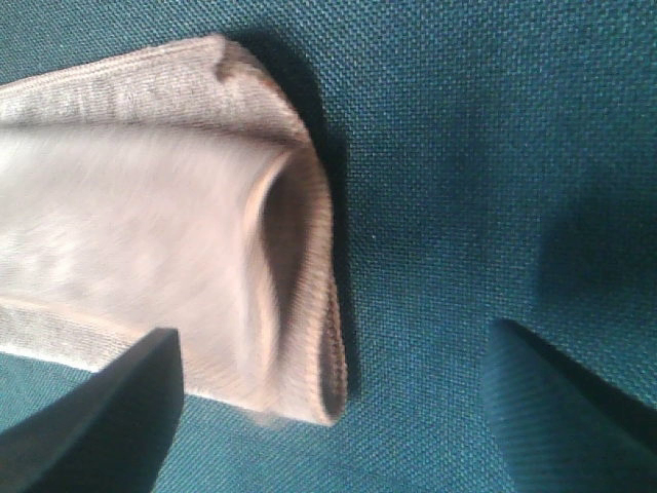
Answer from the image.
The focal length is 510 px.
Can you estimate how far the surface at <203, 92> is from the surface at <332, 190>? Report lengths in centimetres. I get 4.8 cm.
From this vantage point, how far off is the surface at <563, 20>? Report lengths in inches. Roughly 4.6 in from the viewpoint.
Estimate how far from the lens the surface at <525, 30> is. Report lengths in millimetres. Close to 121 mm.
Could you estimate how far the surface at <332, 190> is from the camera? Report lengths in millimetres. Approximately 153 mm.
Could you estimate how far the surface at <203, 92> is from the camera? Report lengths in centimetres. Roughly 15.5 cm.
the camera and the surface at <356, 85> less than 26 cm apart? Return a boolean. true
